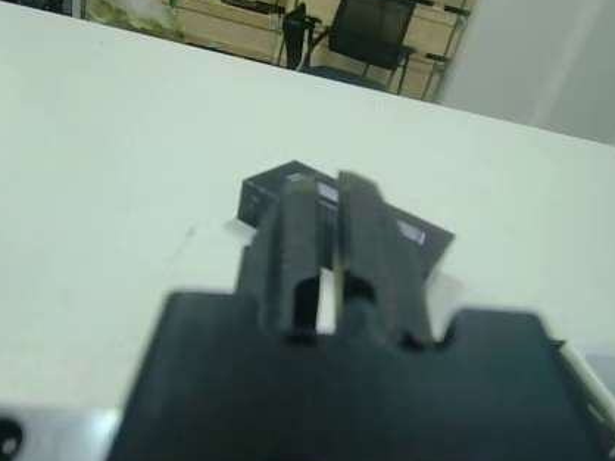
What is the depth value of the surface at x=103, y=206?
The estimated depth of the surface at x=103, y=206 from the camera is 23 cm.

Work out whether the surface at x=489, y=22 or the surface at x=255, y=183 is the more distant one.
Of the surface at x=489, y=22 and the surface at x=255, y=183, the one with the larger depth is the surface at x=489, y=22.

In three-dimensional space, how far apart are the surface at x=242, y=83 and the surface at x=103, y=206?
The Euclidean distance from the surface at x=242, y=83 to the surface at x=103, y=206 measures 32 cm.

